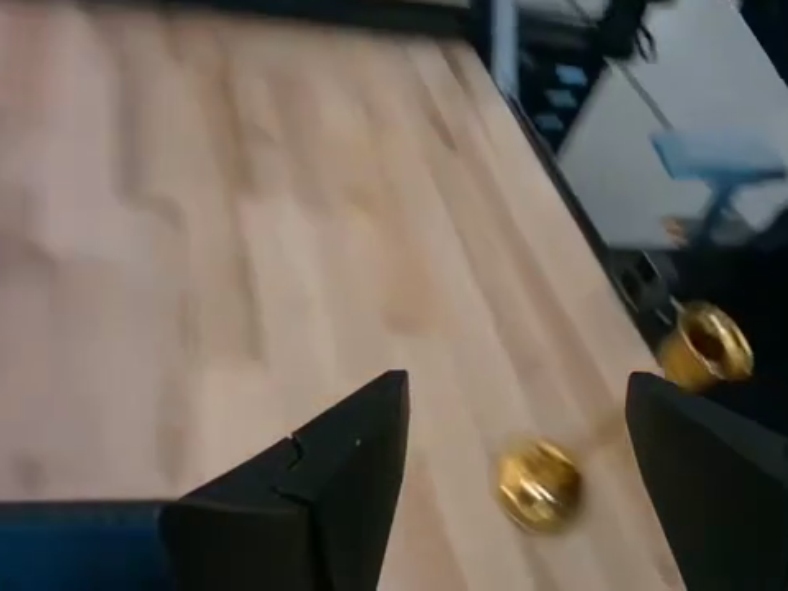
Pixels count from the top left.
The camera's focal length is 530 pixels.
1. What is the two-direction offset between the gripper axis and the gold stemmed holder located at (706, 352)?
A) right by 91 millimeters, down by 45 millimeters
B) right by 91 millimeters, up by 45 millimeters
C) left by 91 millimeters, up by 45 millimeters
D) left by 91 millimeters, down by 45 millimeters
A
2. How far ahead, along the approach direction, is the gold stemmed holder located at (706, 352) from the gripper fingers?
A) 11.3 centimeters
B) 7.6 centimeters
A
